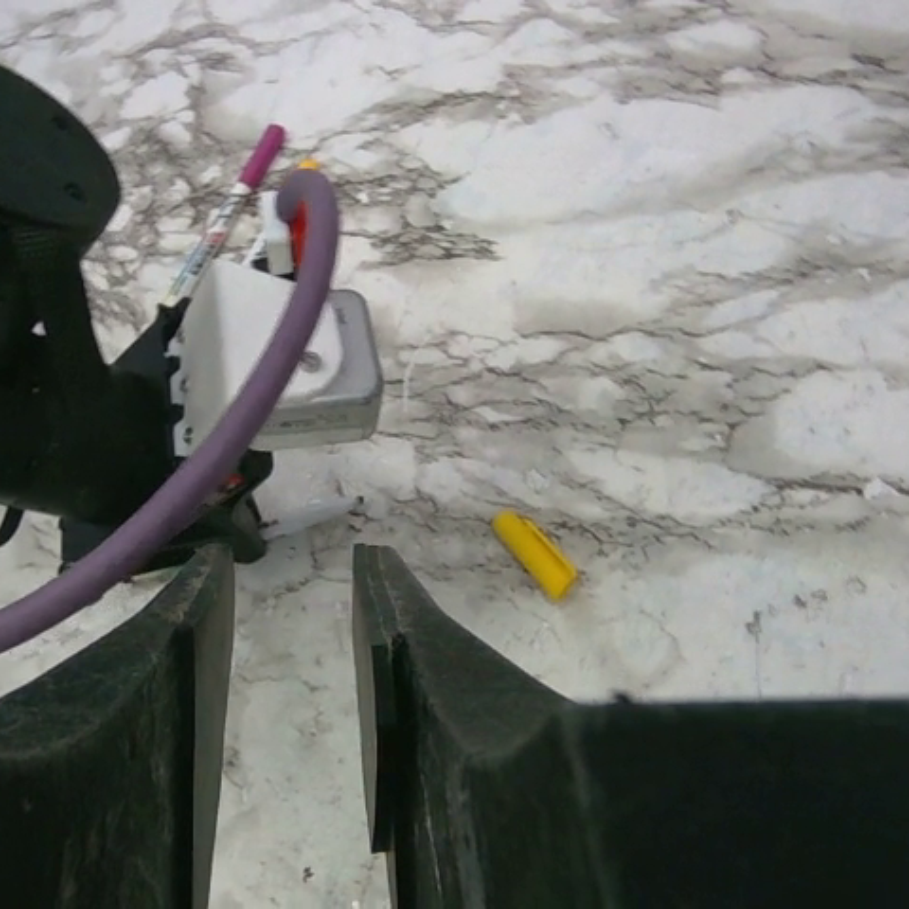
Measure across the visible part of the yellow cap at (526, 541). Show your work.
True span ~ 3.9 cm
Edge pixels: (502, 513), (566, 588)
Apparent span = sqrt((566 - 502)**2 + (588 - 513)**2) = 99 px
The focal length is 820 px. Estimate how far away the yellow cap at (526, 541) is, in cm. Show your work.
Depth = focal length * true span / apparent span = 820 * 3.9 / 99 = 32.3 cm
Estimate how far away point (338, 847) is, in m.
0.323
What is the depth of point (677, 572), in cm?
31.1
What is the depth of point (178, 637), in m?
0.098
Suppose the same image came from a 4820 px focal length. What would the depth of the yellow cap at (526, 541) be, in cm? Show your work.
Depth = focal length * true span / apparent span = 4820 * 3.9 / 99 = 189.9 cm
